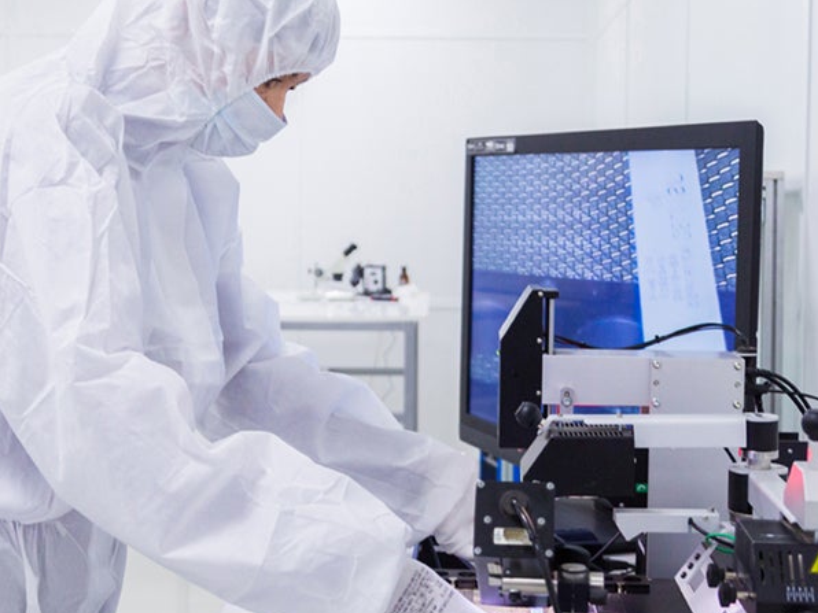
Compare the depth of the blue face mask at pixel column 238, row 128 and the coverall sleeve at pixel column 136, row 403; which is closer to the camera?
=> For the blue face mask at pixel column 238, row 128 versus the coverall sleeve at pixel column 136, row 403, closer to the camera is the coverall sleeve.
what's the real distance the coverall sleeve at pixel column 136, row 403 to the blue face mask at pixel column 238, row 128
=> From the coverall sleeve at pixel column 136, row 403 to the blue face mask at pixel column 238, row 128 it is 48.4 cm.
